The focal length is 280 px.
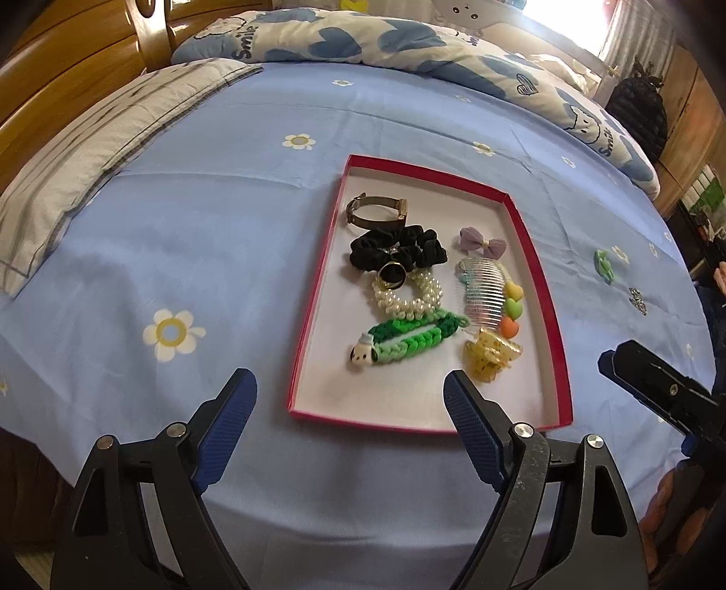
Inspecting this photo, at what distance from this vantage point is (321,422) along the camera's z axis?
6.54 inches

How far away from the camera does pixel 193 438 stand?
6.6 centimetres

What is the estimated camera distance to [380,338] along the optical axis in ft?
0.638

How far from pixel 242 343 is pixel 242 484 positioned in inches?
3.89

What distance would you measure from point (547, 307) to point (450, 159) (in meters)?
0.268

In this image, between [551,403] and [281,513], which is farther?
[551,403]

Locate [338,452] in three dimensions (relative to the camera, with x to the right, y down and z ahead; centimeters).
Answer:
(-0.8, 9.5, 15.7)

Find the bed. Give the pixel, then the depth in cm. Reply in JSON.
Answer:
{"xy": [218, 236], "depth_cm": 24.2}

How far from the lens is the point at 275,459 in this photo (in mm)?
149

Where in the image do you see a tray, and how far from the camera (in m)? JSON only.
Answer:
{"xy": [539, 290], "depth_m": 0.233}

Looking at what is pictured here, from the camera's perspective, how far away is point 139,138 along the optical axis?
31.6cm

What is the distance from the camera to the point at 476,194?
1.042 ft

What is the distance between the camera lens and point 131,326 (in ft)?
0.578

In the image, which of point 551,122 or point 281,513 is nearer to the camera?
point 281,513

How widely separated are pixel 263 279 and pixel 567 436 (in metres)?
0.303

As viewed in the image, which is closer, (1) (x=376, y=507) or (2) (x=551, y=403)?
(1) (x=376, y=507)

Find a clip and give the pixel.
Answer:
(604,265)

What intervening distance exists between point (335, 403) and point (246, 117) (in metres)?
0.465

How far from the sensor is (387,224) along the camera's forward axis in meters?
0.249

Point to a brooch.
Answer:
(638, 300)

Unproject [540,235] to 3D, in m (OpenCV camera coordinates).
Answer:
(0.258, -0.086, 0.311)
